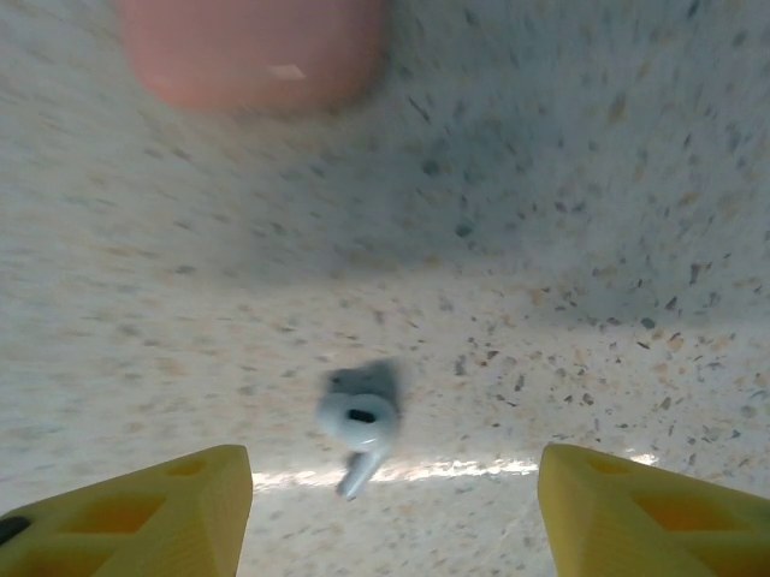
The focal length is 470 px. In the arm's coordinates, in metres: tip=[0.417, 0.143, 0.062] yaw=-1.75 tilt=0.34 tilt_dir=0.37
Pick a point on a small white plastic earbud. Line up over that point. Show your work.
Small white plastic earbud: pixel (359, 420)
Going straight down, the gripper lands at: (418, 395)
Offset right in the picture ≈ -0.014 m
Offset up in the picture ≈ -0.002 m
Picture right, in the arm's axes = (cos(yaw), sin(yaw)) = (cos(-1.75), sin(-1.75)) = (-0.178, -0.984)
Picture up, in the arm's axes = (-sin(yaw), cos(yaw)) = (0.984, -0.178)
Move = offset right × picture right + offset up × picture up = -0.014 × (-0.178, -0.984) + (-0.002) × (0.984, -0.178) = (0.001, 0.014) m
Goal = tip + move = (0.417, 0.143) + (0.001, 0.014) = (0.418, 0.157) m
Length of the move = √(0.001² + 0.014²) = 0.014 m
Already lined up (within 0.02 m)? 0.014 < 0.02, so yes
